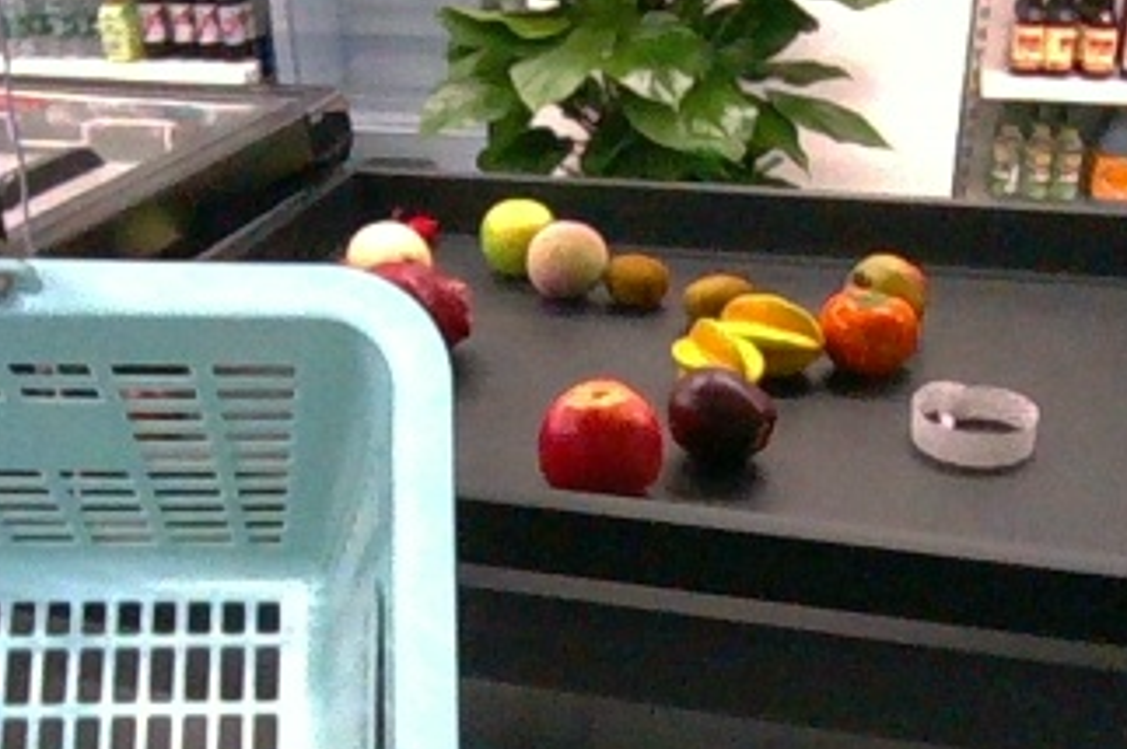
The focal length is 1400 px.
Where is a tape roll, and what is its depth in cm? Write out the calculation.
Pixel: (974, 428)
Edges: (911, 425), (1037, 425)
Apparent size = 1037 − 911 = 126 px
True size ≈ 9.9 cm
Depth = focal length × true size ÷ apparent size = 1400 × 9.9 ÷ 126 = 110.0 cm
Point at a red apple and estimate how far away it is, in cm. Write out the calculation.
Pixel: (600, 428)
Edges: (540, 437), (663, 437)
Apparent size = 663 − 540 = 123 px
True size ≈ 9.1 cm
Depth = focal length × true size ÷ apparent size = 1400 × 9.1 ÷ 123 = 103.6 cm
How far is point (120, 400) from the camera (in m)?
0.440
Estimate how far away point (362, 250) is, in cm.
135.1
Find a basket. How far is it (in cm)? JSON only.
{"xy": [103, 533], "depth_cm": 53.7}
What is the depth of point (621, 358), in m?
1.264
